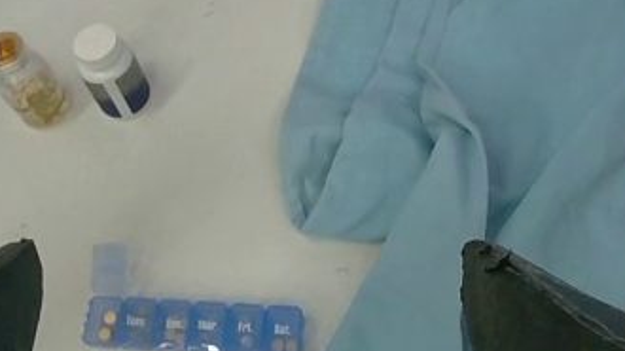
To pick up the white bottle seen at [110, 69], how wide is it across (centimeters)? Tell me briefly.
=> Close to 4.7 cm.
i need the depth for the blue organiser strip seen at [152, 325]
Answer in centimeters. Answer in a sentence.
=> The depth is 56.6 cm.
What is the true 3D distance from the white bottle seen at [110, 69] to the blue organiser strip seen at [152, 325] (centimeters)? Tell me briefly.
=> Roughly 21.6 cm in a straight line.
